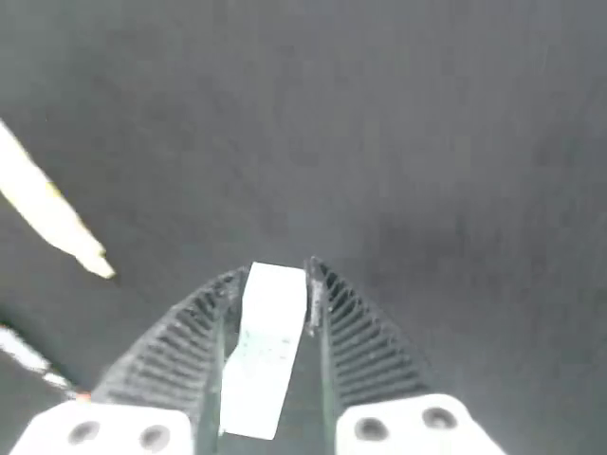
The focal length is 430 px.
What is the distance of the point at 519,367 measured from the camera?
21.7 centimetres

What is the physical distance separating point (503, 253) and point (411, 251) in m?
0.045

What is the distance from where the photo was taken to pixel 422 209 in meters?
0.209

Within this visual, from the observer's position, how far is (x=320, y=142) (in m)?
0.205

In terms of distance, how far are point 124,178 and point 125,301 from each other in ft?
0.197

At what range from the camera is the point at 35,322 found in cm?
21.0

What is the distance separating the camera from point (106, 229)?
20.7 cm

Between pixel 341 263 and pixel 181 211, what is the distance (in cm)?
8.2

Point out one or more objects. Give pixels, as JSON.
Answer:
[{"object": "small white rectangular block", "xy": [265, 350]}]

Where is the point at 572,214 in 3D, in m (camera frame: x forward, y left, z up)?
(0.210, -0.133, 0.004)

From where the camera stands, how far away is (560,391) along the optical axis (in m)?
0.218

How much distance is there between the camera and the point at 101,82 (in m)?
0.200

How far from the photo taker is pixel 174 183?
0.206 meters

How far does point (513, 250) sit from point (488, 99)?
7.4cm

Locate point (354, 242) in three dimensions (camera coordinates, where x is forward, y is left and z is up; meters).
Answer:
(0.211, -0.027, -0.010)
